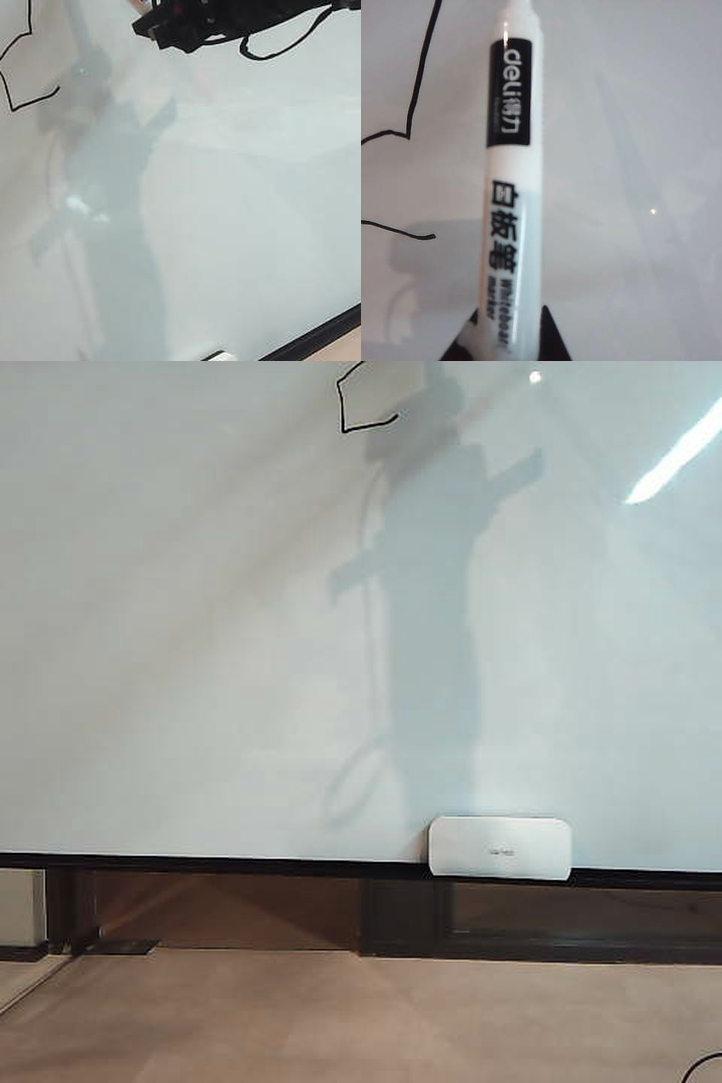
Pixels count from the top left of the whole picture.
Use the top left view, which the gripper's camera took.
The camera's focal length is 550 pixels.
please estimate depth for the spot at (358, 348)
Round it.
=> Around 189 centimeters.
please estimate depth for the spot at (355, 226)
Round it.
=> Around 86 centimeters.
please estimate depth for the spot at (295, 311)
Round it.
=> Around 82 centimeters.
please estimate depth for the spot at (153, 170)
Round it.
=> Around 64 centimeters.
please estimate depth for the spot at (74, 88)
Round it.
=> Around 57 centimeters.
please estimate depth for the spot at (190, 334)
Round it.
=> Around 72 centimeters.
